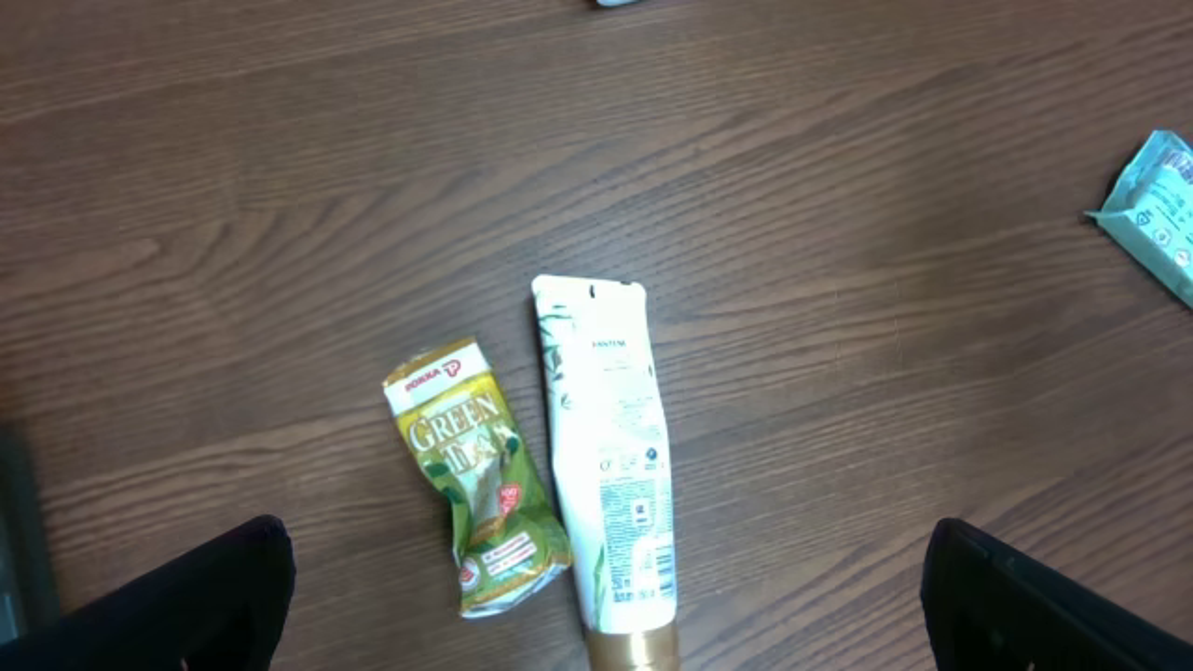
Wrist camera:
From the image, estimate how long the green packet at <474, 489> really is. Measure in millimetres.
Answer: 128 millimetres
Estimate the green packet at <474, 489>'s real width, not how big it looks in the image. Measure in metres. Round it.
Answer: 0.05 metres
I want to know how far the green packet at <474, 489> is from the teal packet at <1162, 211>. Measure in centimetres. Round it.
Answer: 48 centimetres
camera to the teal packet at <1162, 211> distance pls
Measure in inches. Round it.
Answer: 16 inches
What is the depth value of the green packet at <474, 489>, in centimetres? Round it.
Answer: 30 centimetres
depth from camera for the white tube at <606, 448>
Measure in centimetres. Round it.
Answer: 32 centimetres
